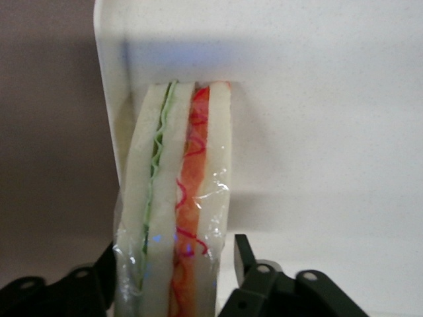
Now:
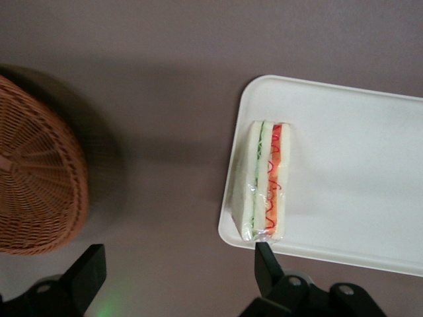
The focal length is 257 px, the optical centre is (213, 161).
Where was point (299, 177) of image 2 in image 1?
[270, 194]
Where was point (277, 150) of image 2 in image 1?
[199, 147]
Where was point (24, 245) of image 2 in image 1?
out of view
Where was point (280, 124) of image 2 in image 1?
[208, 85]
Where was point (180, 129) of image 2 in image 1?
[10, 120]
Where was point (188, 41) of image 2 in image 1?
out of view
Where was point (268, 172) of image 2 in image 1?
[176, 205]
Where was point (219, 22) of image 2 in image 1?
out of view
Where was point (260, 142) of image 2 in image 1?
[161, 131]
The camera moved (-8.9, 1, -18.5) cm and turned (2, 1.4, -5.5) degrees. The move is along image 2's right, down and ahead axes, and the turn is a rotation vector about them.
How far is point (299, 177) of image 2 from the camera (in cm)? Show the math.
Match in image 1: (270, 194)
Lens distortion: small
Corrected for the turn = (270, 194) rotated by (-2, -1.4, 5.5) degrees = (260, 208)
Parallax in x = 260 - 299 = -39 px
Pixels from centre = 260 - 213 = 47 px
Depth = (focal length * move right - pixels from centre * move ahead) / parallax = (257 * (-8.9) - 47 * (-18.5)) / (-39) = (-2287.3 - (-869.5)) / (-39) = -1417.8 / (-39) = 36.4 cm
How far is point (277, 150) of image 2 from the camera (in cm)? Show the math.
Match in image 1: (199, 147)
Lens distortion: small
Corrected for the turn = (199, 147) rotated by (-2, -1.4, 5.5) degrees = (194, 154)
Parallax in x = 194 - 277 = -83 px
Pixels from centre = 194 - 213 = -19 px
Depth = (focal length * move right - pixels from centre * move ahead) / parallax = (257 * (-8.9) - (-19) * (-18.5)) / (-83) = (-2287.3 - 351.5) / (-83) = -2638.8 / (-83) = 31.8 cm
